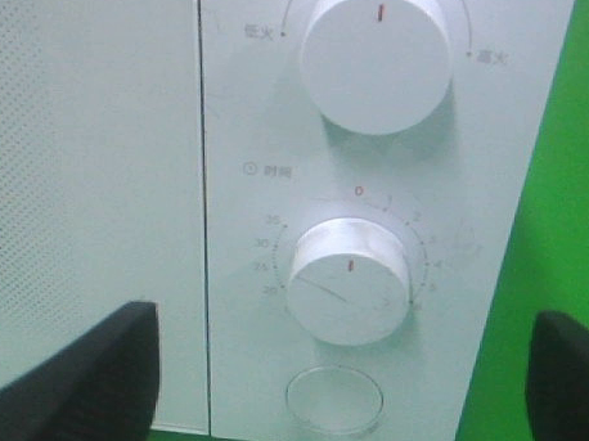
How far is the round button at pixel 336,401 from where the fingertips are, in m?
0.126
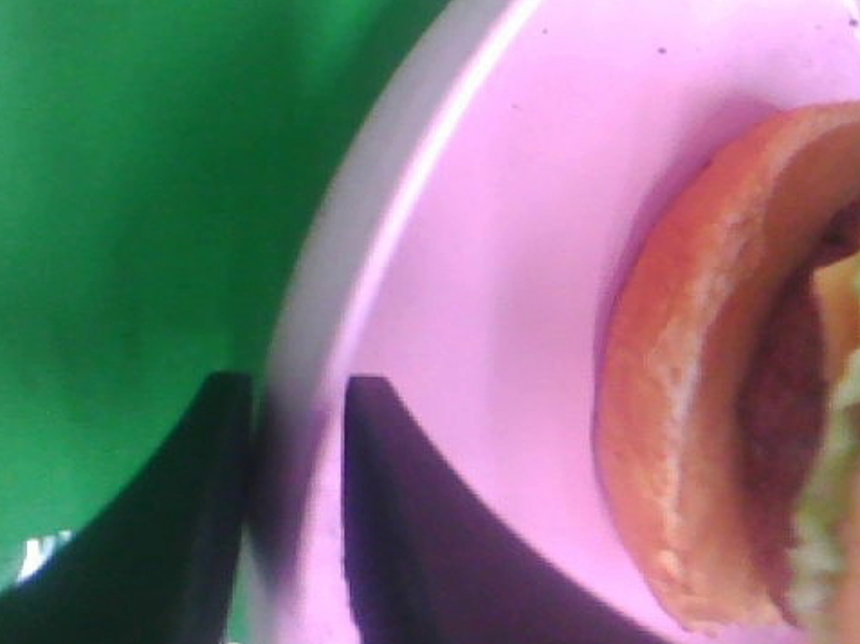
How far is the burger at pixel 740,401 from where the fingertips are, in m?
0.072
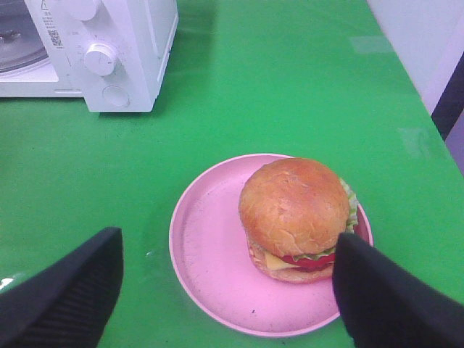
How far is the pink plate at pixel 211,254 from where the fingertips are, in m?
0.273
